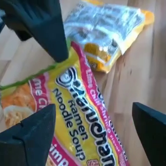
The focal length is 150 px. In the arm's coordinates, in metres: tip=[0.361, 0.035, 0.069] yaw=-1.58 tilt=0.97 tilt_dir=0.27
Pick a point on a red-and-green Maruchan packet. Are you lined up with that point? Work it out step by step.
Red-and-green Maruchan packet: pixel (78, 110)
Going straight down, the gripper lands at: (103, 117)
Error right in the image ~ -0.019 m
Error up in the image ~ 0.006 m
Image right, in the arm's axes = (cos(yaw), sin(yaw)) = (cos(-1.58), sin(-1.58)) = (-0.009, -1.000)
Image up, in the arm's axes = (-sin(yaw), cos(yaw)) = (1.000, -0.009)
Move = error right * image right + error up * image up = -0.019 * (-0.009, -1.000) + 0.006 * (1.000, -0.009) = (0.006, 0.019) m
Goal = tip + move = (0.361, 0.035) + (0.006, 0.019) = (0.367, 0.054) m
Distance to move = sqrt(0.006**2 + 0.019**2) = 0.01992 m
Lined up (within 0.02 m)? 0.01992 < 0.02, so yes
